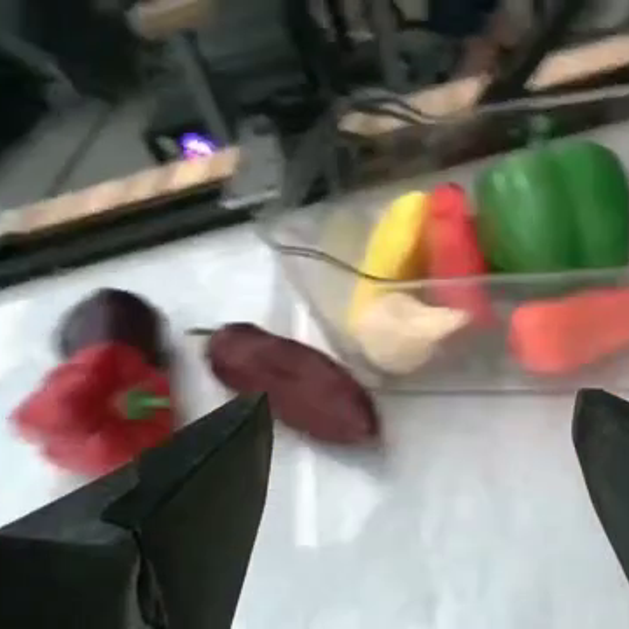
**Question:** If the hand keeps moving straight where it points, how far until the fingertips are level with the green pepper seen at column 552, row 191? Give it in millimetres.
**Answer:** The gripper's remaining advance to be level with the green pepper seen at column 552, row 191 is 146 millimeters.

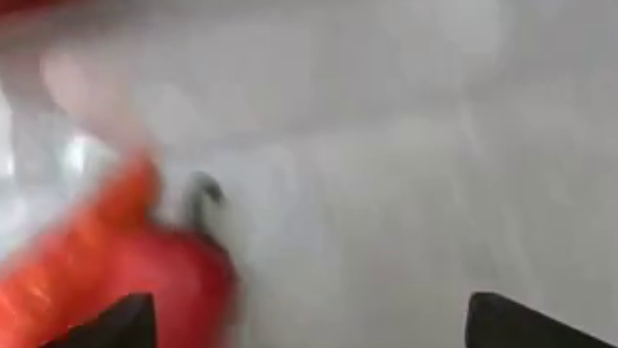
**Question:** If the hand keeps moving straight where it points, how far until the fingertips are level with the carrot seen at column 12, row 318? Give it in millimetres.
**Answer:** The gripper's remaining advance to be level with the carrot seen at column 12, row 318 is 41 millimeters.

